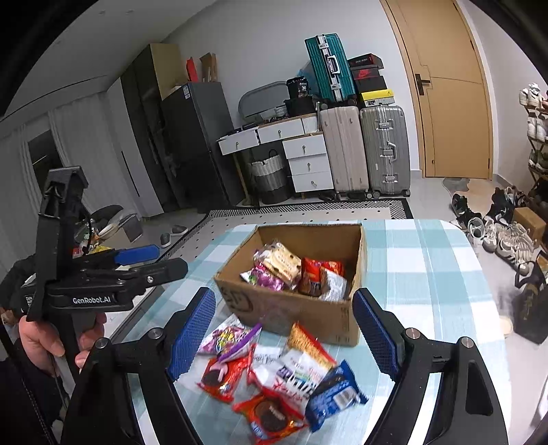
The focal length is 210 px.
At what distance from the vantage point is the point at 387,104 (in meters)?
1.299

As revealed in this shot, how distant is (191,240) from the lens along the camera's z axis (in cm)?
184.8

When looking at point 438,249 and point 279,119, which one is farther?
point 279,119

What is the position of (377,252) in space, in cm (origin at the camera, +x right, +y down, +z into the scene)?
(19.1, 3.4, 39.9)

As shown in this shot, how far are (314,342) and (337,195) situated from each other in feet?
5.607

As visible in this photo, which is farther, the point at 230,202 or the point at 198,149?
the point at 230,202

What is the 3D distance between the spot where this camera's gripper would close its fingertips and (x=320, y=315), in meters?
0.118

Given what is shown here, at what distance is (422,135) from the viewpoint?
5.085ft

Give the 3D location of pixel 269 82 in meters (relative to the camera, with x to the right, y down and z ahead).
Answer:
(-0.149, -1.570, 1.728)

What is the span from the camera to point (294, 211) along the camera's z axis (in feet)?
5.998

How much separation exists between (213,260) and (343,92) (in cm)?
158.6

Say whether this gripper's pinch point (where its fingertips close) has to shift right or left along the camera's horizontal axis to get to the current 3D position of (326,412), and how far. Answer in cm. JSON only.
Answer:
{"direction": "right", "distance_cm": 4.4}

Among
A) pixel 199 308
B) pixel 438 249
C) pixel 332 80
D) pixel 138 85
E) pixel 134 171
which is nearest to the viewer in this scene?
pixel 199 308

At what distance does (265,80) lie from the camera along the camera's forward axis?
5.653 feet

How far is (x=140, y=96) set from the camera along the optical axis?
5.429 ft

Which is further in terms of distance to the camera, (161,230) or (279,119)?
(161,230)

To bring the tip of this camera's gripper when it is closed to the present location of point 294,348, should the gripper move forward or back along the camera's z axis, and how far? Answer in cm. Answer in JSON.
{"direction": "forward", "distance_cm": 7.9}

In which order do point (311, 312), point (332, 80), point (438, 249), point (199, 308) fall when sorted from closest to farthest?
point (199, 308), point (311, 312), point (438, 249), point (332, 80)

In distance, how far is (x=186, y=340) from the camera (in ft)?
0.241

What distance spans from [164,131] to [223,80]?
89.6 cm

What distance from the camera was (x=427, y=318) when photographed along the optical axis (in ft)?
0.788

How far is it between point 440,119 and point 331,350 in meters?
2.231

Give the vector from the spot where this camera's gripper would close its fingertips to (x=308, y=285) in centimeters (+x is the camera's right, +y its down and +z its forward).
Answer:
(3.7, 4.1, 19.5)

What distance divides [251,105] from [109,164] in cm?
222.4

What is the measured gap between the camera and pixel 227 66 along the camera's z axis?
171.5 cm

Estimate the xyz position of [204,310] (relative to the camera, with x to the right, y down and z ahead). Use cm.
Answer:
(-4.0, 3.8, 9.7)

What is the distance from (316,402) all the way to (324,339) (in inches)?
3.74
